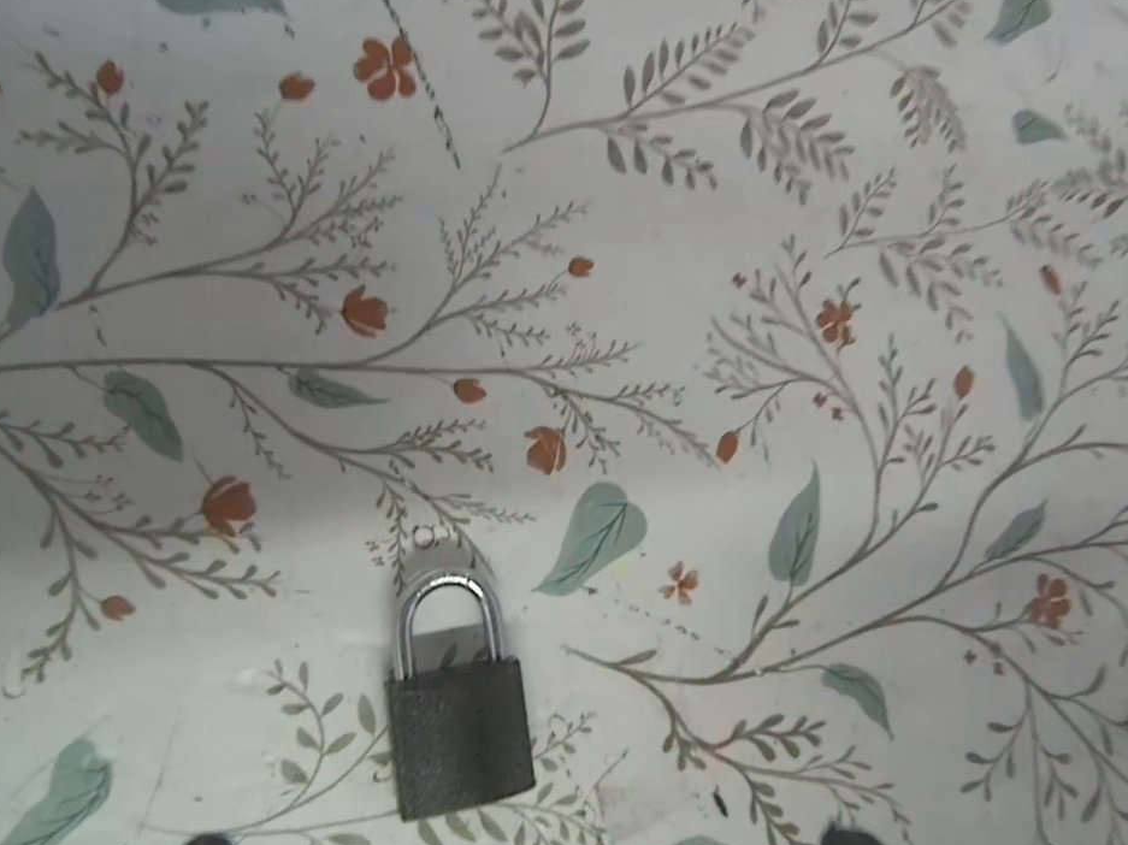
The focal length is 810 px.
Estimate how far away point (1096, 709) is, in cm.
24.9
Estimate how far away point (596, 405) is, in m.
0.21
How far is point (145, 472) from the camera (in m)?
0.18
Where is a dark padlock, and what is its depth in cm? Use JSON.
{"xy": [459, 722], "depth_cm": 18.7}
